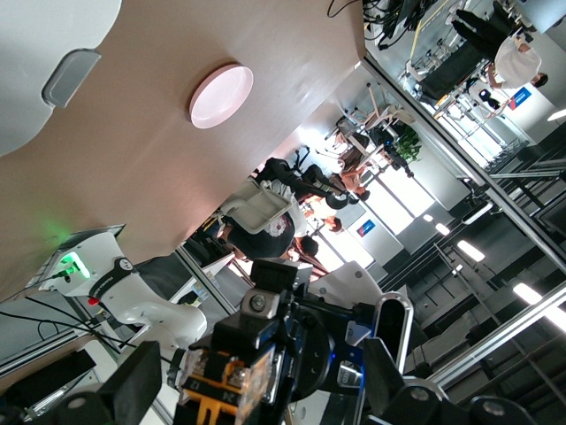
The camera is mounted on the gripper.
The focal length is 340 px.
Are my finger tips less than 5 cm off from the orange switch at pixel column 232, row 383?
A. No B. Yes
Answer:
B
